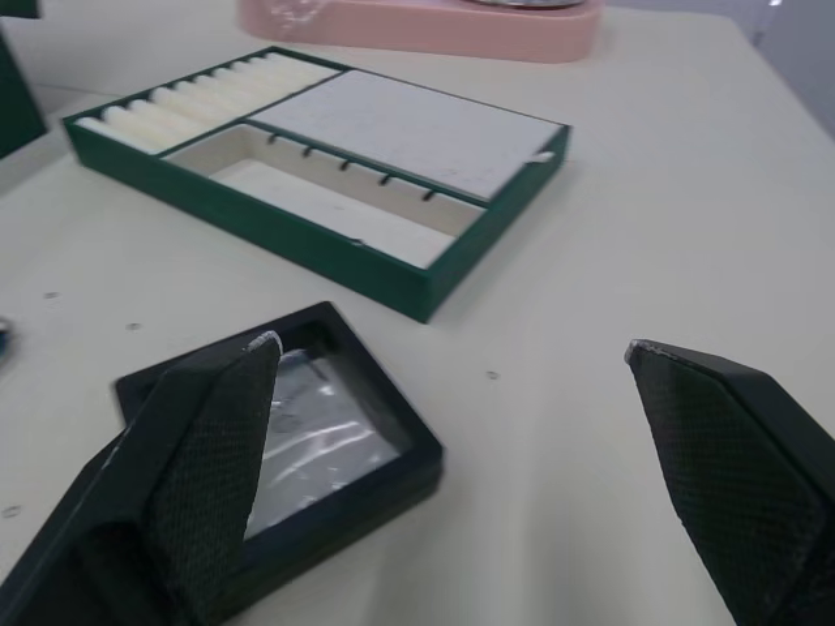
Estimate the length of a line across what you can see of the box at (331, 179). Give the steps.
Real span ~ 21.9 cm
Edge pixels: (85, 112), (507, 227)
Span in pixels = sqrt((507 - 85)**2 + (227 - 112)**2) = 437 px
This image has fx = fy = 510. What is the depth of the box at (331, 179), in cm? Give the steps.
Depth = focal length * real span / span in pixels = 510 * 21.9 / 437 = 25.6 cm
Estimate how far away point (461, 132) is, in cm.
25.8
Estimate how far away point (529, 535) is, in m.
0.14
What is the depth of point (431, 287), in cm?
18.2
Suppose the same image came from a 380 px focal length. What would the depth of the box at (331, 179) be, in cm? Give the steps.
Depth = focal length * real span / span in pixels = 380 * 21.9 / 437 = 19.0 cm
